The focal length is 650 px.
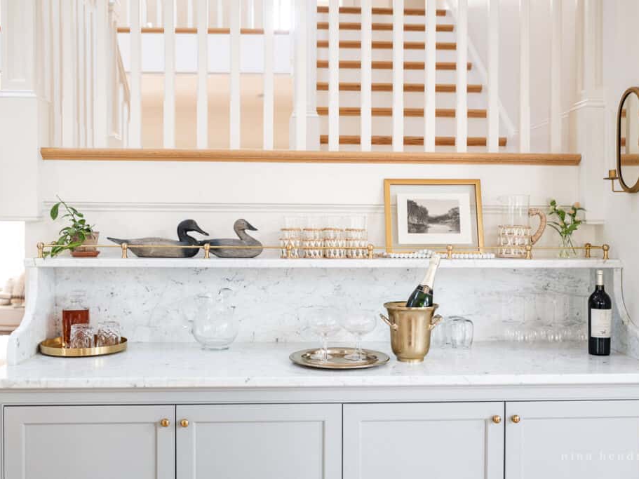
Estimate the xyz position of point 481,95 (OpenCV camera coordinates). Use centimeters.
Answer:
(117, -104, 467)

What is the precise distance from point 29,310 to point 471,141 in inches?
108

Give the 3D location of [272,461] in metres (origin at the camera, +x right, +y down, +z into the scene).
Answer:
(-0.16, 0.76, 2.21)

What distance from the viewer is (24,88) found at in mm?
2570

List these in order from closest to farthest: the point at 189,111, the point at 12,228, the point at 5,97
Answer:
the point at 5,97 < the point at 189,111 < the point at 12,228

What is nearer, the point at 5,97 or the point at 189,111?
the point at 5,97

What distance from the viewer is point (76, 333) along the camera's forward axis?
8.38 ft

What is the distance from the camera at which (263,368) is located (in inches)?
90.7

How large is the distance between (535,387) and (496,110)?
1.26 meters

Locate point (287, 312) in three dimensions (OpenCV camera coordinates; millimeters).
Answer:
(-138, 313, 2782)

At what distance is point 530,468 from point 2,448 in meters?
1.81

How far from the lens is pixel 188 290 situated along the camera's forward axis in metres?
2.75

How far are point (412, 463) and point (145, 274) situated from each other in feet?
4.37

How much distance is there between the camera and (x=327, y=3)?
6.64 metres

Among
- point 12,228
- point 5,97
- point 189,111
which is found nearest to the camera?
point 5,97

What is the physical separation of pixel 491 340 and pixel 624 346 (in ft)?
1.76

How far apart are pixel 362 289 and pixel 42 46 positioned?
167 cm

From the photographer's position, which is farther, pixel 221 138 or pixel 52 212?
pixel 221 138

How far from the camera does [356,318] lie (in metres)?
2.47

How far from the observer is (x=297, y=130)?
2805 mm

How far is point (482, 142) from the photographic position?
13.4 feet

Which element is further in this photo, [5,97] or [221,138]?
[221,138]

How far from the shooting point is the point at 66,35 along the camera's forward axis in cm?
271
